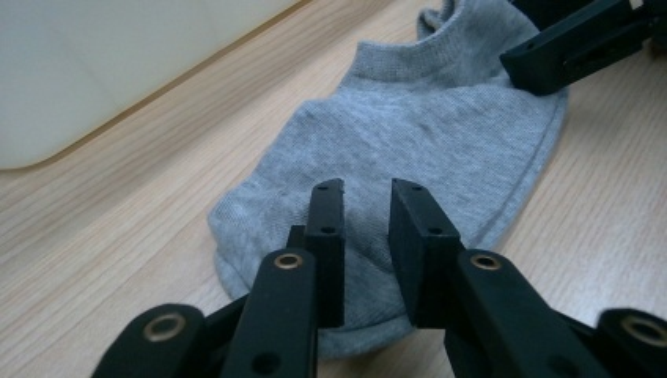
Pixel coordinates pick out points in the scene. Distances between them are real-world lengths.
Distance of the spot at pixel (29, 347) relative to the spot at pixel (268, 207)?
Straight line: 8.6 cm.

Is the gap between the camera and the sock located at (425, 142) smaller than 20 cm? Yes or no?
Yes.

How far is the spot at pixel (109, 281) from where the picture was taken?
Depth: 11.5 cm.

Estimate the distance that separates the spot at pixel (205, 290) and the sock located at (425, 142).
roughly 8.6 cm

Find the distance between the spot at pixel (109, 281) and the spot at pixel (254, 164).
That's roughly 6.4 cm.

